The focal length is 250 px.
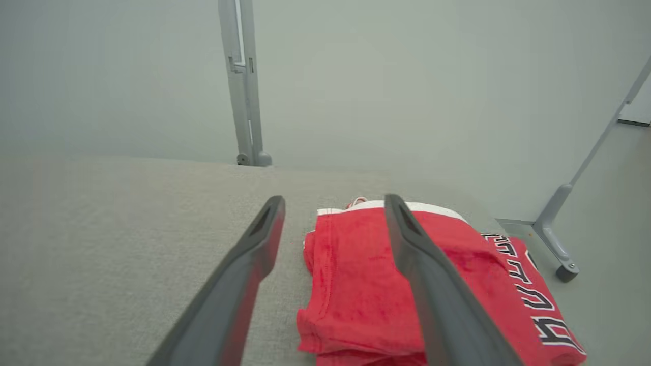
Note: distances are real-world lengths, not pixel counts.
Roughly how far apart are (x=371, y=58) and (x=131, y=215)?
1.754ft

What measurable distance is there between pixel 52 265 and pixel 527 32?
86.9 cm

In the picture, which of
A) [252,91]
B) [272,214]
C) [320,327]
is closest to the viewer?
[272,214]

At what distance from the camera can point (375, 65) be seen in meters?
0.564

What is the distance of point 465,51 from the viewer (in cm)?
53.8

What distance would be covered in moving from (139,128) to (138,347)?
669 mm

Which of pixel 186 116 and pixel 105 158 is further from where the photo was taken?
pixel 186 116

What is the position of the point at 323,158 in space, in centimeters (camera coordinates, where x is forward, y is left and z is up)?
(70.9, 0.0, 6.8)

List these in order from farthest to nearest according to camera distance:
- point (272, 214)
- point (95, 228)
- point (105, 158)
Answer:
point (105, 158), point (95, 228), point (272, 214)

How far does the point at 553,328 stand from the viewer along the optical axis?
201mm

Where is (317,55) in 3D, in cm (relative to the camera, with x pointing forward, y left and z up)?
(55.7, 1.5, 28.7)

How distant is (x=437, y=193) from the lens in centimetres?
42.0

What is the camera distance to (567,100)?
0.587 metres

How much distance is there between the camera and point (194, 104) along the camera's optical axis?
2.075ft

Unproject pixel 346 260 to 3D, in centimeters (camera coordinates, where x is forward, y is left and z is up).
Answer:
(22.1, -2.0, -6.9)

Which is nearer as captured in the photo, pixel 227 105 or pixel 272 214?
pixel 272 214

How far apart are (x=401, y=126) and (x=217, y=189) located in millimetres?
480

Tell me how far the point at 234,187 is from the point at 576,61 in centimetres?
78.9

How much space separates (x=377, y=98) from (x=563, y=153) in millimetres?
559

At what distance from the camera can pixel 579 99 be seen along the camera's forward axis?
0.585 m

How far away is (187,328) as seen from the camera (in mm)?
55

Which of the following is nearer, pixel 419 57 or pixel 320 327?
pixel 320 327

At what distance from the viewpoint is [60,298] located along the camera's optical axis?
215 mm
